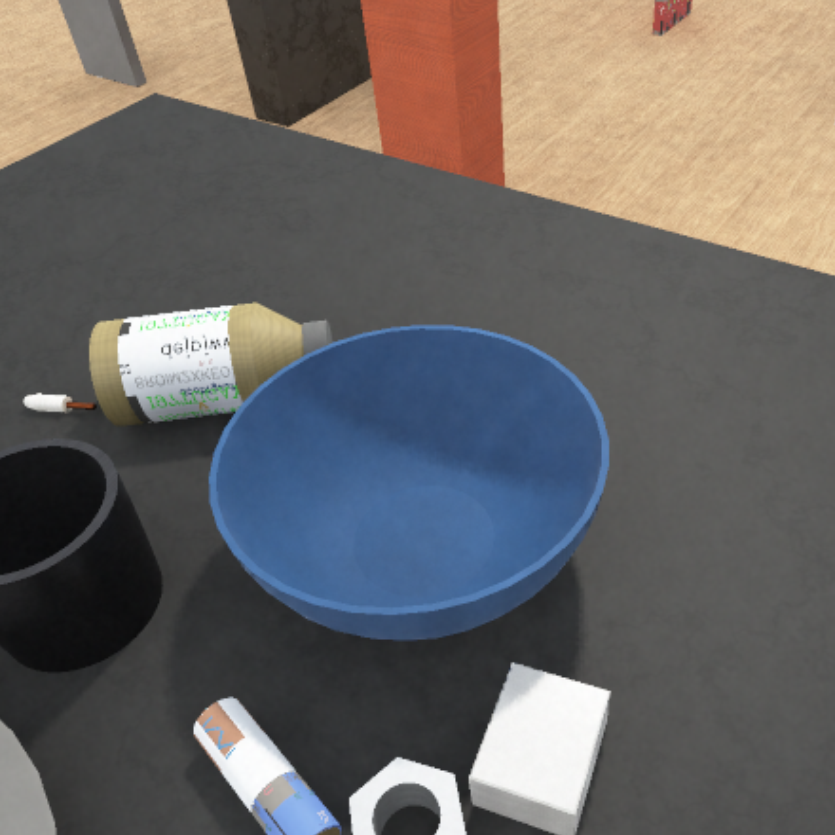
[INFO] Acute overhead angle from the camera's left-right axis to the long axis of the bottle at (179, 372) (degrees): 4°
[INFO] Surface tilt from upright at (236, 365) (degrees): 30°
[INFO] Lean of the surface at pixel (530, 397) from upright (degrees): 21°
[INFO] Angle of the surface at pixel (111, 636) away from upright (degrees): 4°
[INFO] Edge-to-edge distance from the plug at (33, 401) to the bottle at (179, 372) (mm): 19 millimeters
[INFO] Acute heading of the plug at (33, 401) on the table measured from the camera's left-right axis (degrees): 13°
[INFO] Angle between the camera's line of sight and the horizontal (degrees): 43°
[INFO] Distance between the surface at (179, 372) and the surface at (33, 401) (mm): 112 millimeters
